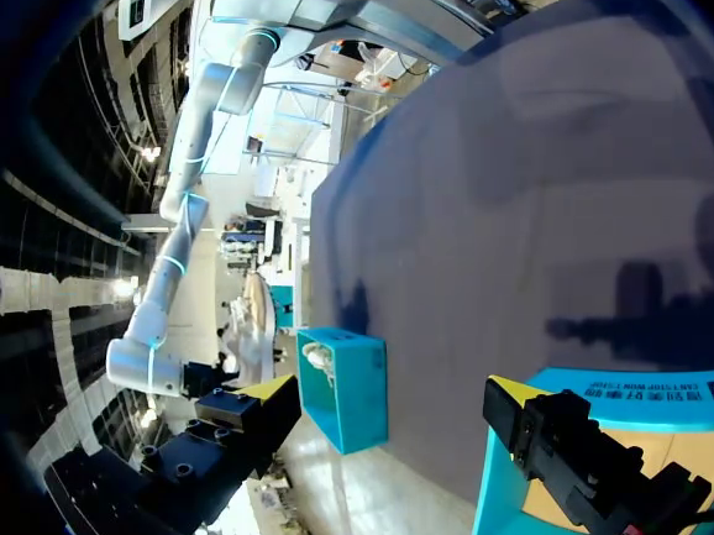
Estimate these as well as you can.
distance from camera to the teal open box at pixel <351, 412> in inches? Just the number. 22.7
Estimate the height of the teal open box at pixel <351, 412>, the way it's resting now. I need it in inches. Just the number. 5.4
